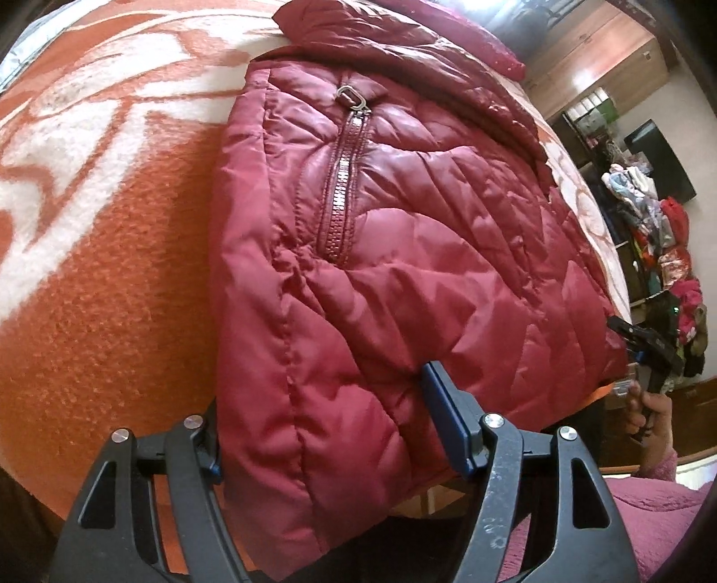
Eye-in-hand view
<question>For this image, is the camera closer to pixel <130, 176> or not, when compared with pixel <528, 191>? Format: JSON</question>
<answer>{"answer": true}</answer>
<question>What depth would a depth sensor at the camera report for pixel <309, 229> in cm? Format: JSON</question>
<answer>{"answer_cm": 11.3}</answer>
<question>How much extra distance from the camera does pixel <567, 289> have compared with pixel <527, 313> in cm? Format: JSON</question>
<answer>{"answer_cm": 5.0}</answer>
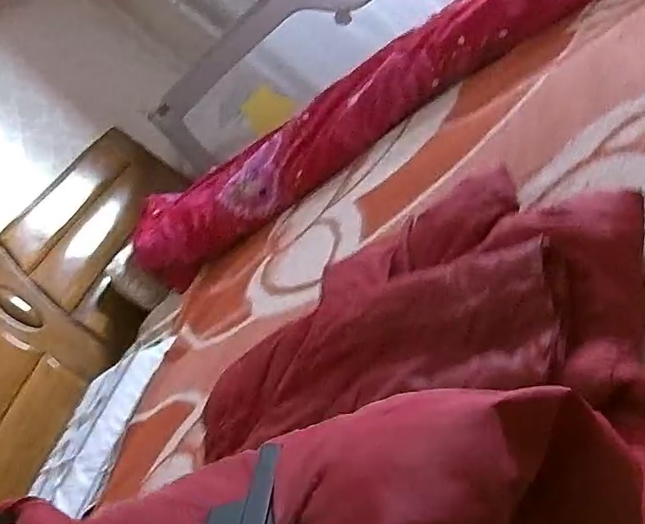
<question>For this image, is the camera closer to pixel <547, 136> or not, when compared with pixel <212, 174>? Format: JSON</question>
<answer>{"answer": true}</answer>
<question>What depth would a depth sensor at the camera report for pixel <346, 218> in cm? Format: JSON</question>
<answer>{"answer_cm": 92.7}</answer>
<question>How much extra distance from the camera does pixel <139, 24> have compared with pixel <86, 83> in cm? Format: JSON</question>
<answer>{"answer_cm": 40.0}</answer>
